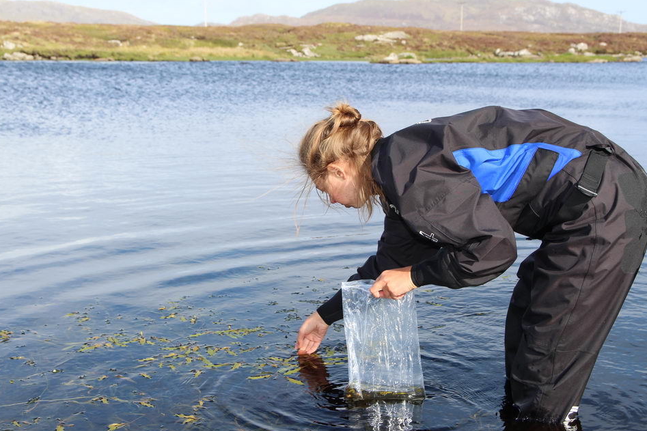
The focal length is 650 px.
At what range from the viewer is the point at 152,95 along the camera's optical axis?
90.5 ft

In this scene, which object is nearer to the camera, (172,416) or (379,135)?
(379,135)

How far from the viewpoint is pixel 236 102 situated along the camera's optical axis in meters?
25.1

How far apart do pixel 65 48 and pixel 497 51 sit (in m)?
49.1

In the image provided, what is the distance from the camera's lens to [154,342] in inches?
200

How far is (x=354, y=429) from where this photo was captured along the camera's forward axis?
394cm

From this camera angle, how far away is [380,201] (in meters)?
3.52

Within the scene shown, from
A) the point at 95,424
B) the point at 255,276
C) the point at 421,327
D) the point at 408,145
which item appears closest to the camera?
the point at 408,145

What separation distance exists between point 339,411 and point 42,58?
6191 cm

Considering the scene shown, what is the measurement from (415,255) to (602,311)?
3.51ft

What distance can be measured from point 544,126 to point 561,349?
3.74 ft

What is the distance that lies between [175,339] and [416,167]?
2953 millimetres

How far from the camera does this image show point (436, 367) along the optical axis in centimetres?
470

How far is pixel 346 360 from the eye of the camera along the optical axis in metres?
4.86

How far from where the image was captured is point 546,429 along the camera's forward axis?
3654 millimetres

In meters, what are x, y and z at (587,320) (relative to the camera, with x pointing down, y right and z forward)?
(0.53, 1.33, 3.28)

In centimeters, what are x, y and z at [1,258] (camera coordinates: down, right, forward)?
(47, -349, 707)

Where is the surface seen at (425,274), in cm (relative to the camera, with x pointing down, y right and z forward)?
(30, 51, 327)

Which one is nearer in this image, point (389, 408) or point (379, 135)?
point (379, 135)

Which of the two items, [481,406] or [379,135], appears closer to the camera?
[379,135]

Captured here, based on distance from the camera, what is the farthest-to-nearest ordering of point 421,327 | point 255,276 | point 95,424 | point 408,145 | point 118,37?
1. point 118,37
2. point 255,276
3. point 421,327
4. point 95,424
5. point 408,145

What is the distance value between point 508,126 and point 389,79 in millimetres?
39320

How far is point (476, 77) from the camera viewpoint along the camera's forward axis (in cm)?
4412
